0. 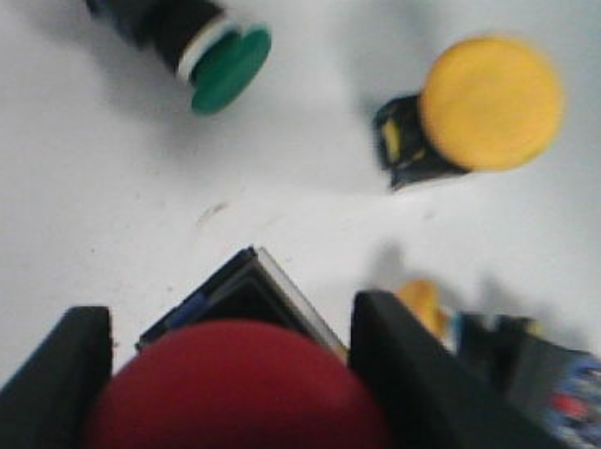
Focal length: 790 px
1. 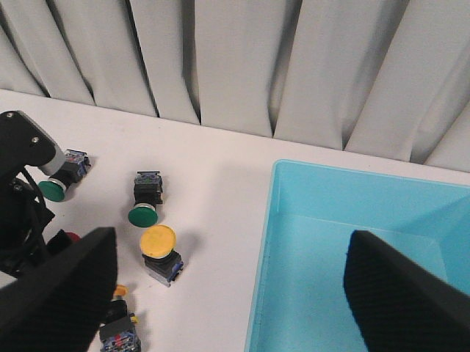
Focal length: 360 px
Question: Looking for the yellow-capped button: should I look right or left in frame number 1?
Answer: Left.

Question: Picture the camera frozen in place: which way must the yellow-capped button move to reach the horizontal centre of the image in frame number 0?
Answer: Left.

